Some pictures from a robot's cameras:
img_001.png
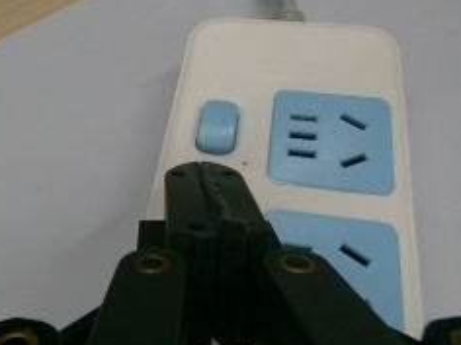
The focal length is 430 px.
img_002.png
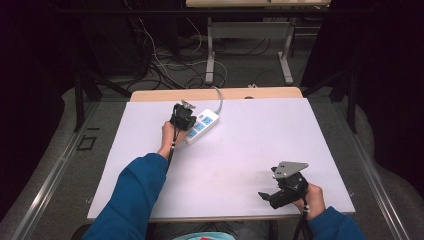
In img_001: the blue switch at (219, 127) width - 1.2 cm
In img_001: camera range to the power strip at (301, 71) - 13.8 cm
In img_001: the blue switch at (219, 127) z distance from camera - 12.8 cm
